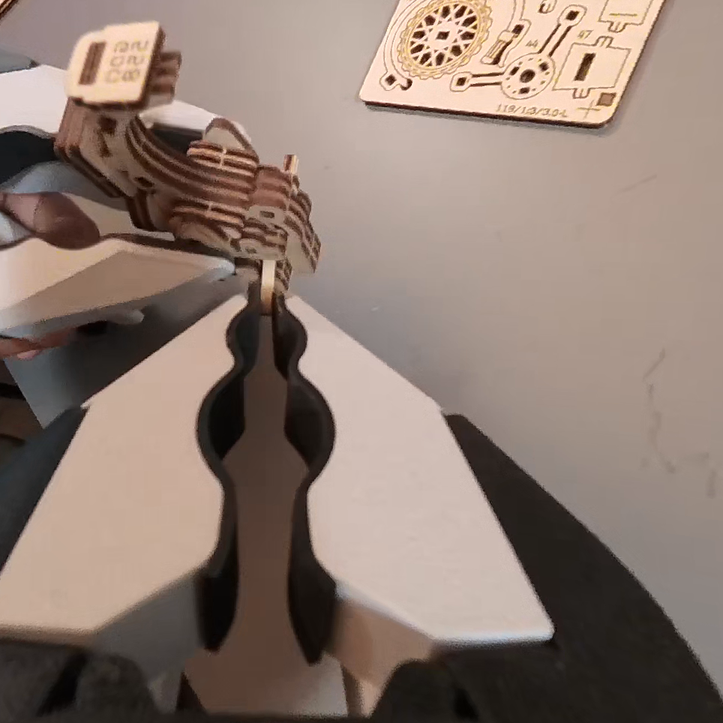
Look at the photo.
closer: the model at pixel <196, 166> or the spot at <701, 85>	the model at pixel <196, 166>
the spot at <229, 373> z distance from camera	10.1 centimetres
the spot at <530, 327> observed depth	19.0 centimetres
